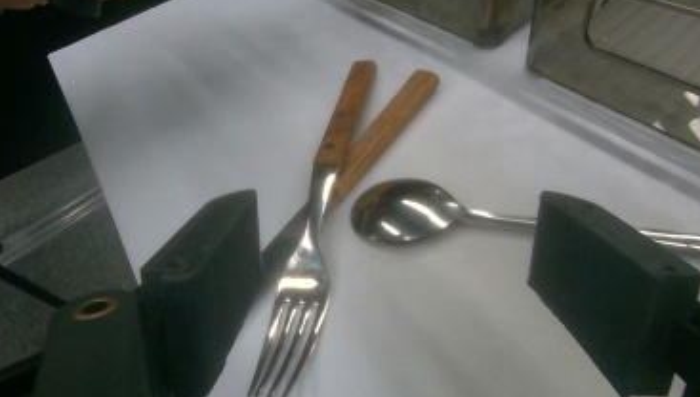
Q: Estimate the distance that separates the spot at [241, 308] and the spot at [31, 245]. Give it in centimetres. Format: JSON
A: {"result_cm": 131.4}
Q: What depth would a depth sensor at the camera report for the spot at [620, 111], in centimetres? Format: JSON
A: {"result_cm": 20.4}
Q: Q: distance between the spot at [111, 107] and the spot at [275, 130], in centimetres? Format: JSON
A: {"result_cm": 13.7}
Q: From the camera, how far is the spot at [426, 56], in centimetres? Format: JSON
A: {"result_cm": 26.9}
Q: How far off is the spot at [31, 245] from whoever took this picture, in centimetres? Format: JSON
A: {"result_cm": 111.1}
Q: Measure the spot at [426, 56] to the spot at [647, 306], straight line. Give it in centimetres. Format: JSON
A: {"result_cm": 23.0}
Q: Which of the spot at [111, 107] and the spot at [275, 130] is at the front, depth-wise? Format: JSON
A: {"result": "spot at [275, 130]"}
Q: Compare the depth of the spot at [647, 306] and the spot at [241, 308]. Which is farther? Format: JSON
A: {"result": "spot at [241, 308]"}
